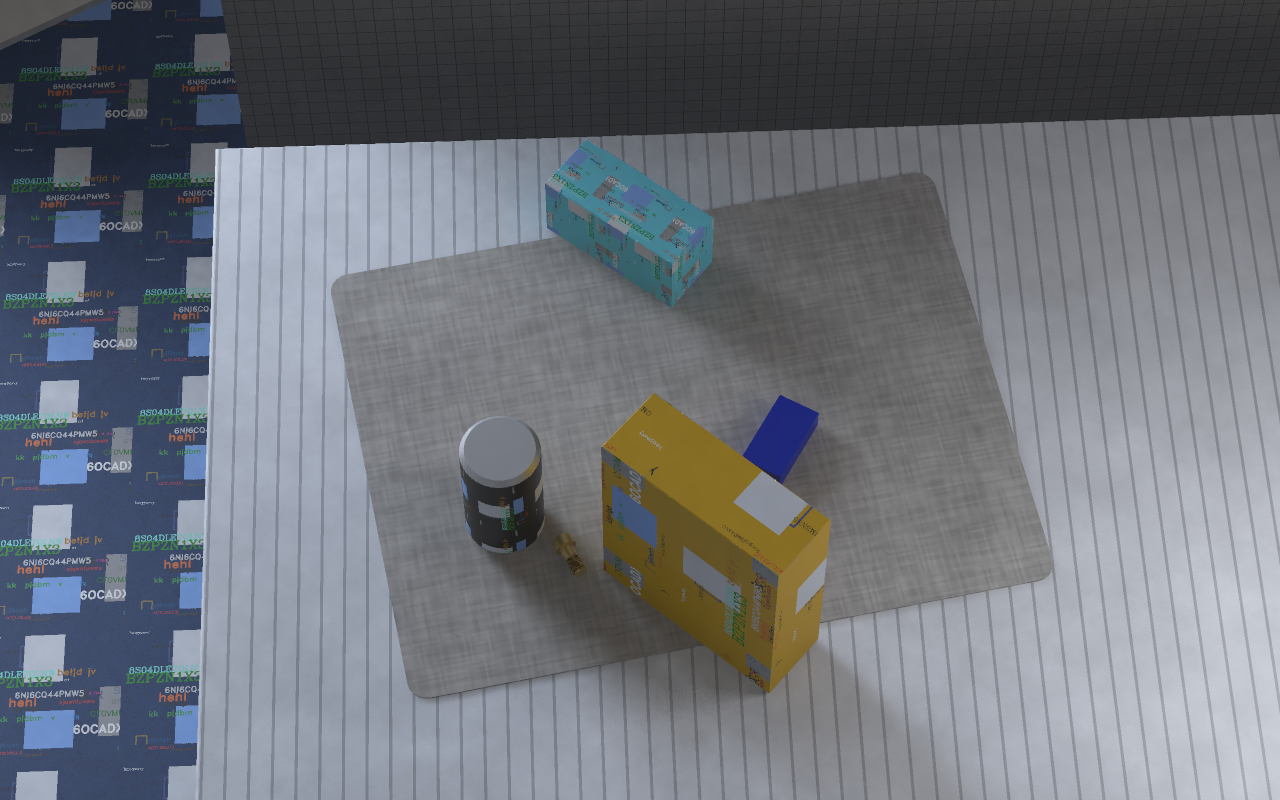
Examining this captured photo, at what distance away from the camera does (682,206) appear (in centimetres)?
278.3

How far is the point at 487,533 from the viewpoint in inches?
104.90

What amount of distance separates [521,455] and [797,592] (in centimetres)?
25.5

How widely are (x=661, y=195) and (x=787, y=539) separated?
0.439 metres

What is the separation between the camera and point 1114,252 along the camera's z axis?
2846 millimetres

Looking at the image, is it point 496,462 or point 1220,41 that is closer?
point 496,462

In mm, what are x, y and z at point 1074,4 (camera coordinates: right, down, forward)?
(421, -383, 3144)

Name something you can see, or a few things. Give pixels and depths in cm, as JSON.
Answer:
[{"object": "bolt", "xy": [569, 553], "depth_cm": 267.8}]

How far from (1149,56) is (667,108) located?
48.2 centimetres

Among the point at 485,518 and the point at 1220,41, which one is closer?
the point at 485,518

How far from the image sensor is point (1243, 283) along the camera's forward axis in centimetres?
283.0

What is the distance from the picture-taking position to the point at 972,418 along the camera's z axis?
2.760 meters

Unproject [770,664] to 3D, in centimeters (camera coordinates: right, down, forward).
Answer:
(10.4, 21.0, 258.3)

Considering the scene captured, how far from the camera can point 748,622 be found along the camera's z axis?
255.3cm

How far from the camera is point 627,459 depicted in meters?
2.501

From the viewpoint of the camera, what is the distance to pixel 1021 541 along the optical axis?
2700mm

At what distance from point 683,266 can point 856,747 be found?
1.481ft

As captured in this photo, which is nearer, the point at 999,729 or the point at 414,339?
the point at 999,729
